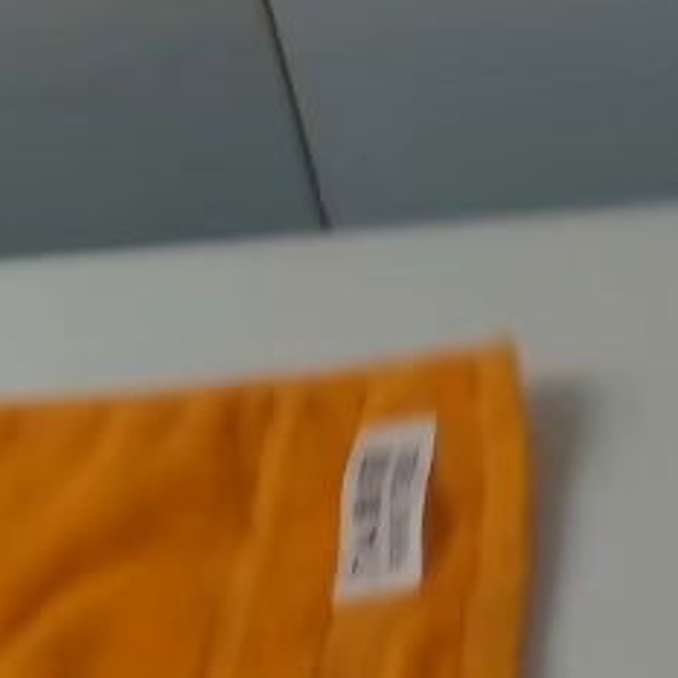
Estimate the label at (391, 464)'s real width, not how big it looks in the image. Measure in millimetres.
26 millimetres.
